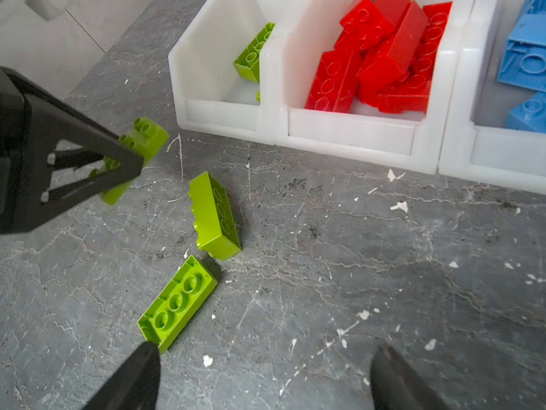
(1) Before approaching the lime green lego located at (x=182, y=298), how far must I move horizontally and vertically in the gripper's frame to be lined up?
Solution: Go 0.062 meters left and 0.095 meters down.
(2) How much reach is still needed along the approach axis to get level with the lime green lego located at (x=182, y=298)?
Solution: Something like 0.112 meters.
